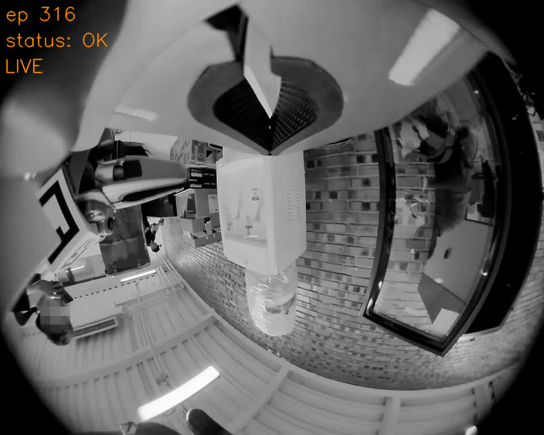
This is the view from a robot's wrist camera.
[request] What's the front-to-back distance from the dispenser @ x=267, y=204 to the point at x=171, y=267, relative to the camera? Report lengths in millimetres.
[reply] 3301 mm
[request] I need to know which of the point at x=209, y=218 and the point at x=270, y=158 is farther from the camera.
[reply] The point at x=209, y=218
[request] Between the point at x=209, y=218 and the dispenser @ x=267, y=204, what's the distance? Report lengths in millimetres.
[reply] 763 mm
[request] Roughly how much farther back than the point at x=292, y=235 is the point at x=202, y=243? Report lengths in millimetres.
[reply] 450 mm
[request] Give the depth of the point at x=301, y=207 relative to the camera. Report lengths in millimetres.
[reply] 545 mm
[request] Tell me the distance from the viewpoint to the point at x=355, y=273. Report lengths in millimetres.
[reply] 612 mm
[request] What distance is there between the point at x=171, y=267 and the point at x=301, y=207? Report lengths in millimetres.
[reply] 5184 mm
